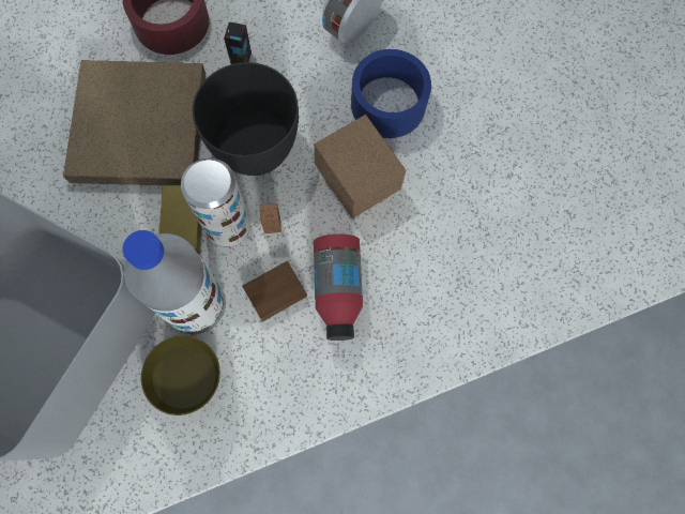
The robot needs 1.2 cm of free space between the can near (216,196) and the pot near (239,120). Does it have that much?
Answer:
yes
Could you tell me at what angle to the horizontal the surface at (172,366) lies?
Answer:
0°
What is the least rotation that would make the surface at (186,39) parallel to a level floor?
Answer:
90°
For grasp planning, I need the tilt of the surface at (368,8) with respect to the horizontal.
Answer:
90°
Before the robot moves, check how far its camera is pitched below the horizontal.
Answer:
74°
